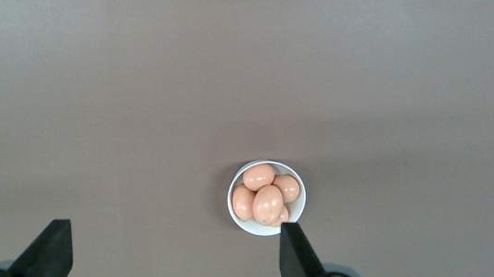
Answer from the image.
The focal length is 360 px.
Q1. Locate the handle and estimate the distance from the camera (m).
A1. Not in view

